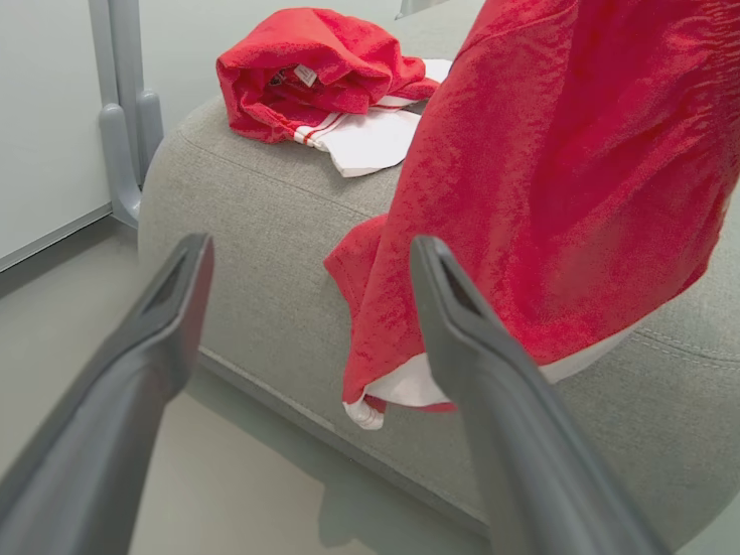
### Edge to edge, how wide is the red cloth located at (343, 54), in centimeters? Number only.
9.7

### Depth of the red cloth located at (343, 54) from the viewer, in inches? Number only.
15.7

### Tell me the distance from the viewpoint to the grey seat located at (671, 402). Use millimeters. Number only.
313

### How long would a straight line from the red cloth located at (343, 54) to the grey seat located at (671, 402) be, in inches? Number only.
13.4

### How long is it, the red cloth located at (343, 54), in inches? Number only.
6.5

